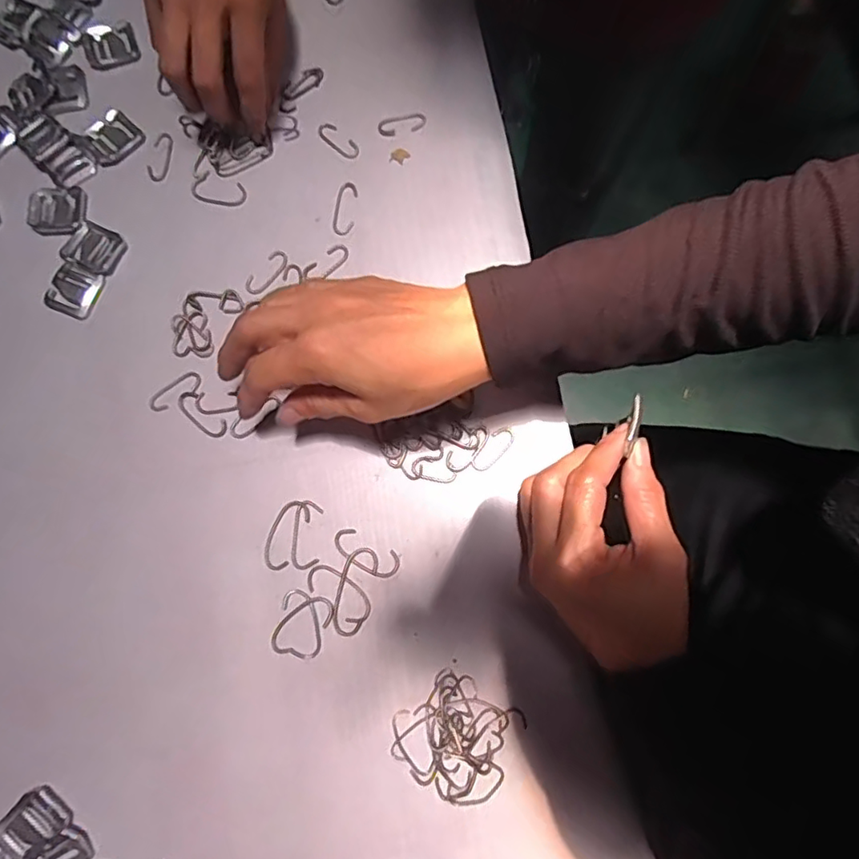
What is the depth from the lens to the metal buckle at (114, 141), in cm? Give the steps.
Edge pixels: (96, 162), (137, 126)
True span across the view ≈ 3.6 cm
Span in pixels = √((137 − 96)² + (162 − 126)²) = 55 px
Focal length ≈ 580 px
Distance = focal length × true span ÷ span in pixels = 580 × 3.6 ÷ 55 = 38.0 cm
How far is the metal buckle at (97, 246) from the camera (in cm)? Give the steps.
Edge pixels: (69, 238), (120, 261)
True span across the view ≈ 3.5 cm
Span in pixels = √((120 − 69)² + (261 − 238)²) = 56 px
Distance = focal length × true span ÷ span in pixels = 580 × 3.5 ÷ 56 = 36.2 cm
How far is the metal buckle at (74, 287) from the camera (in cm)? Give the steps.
Edge pixels: (51, 282), (97, 301)
True span across the view ≈ 3.2 cm
Span in pixels = √((97 − 51)² + (301 − 282)²) = 50 px
Distance = focal length × true span ÷ span in pixels = 580 × 3.2 ÷ 50 = 37.1 cm
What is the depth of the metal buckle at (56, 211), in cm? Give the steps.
Edge pixels: (27, 211), (86, 211)
True span across the view ≈ 3.8 cm
Span in pixels = 86 − 27 = 59 px
Distance = focal length × true span ÷ span in pixels = 580 × 3.8 ÷ 59 = 37.4 cm
